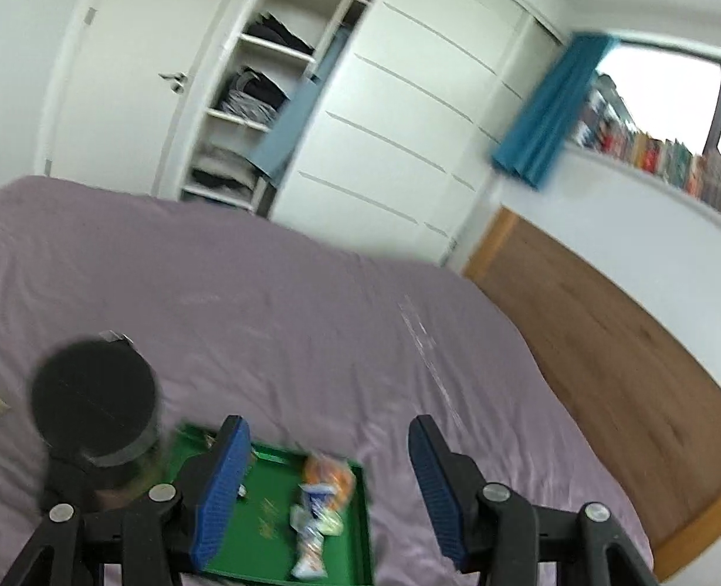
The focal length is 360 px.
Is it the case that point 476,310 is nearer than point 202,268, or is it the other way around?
point 202,268

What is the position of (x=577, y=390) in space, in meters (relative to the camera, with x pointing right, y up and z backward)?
(0.722, -0.299, -1.008)

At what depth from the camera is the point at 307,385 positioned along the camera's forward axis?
26.58 inches

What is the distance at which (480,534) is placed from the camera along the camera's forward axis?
6.4cm

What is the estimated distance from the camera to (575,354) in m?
1.063

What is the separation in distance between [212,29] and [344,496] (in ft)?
7.163

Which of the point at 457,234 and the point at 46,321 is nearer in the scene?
the point at 46,321

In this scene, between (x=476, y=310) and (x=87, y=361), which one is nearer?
(x=87, y=361)

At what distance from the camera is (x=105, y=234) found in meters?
0.776

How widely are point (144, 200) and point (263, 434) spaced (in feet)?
3.057

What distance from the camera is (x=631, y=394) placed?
0.828m

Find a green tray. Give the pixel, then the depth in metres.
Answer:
(339, 569), 0.397 metres

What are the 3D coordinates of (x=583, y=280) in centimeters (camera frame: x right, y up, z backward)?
(79.1, 6.5, -111.2)

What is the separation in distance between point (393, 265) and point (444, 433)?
2.576 ft

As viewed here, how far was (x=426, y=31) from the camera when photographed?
1283 mm

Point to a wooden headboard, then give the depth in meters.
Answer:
[633, 381], 0.837 meters

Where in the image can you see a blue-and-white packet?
(314, 534)

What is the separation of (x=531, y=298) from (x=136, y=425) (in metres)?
1.373

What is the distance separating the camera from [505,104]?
1.547 m

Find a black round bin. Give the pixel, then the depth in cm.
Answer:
[96,399], 23.6 cm

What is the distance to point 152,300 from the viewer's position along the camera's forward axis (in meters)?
0.663
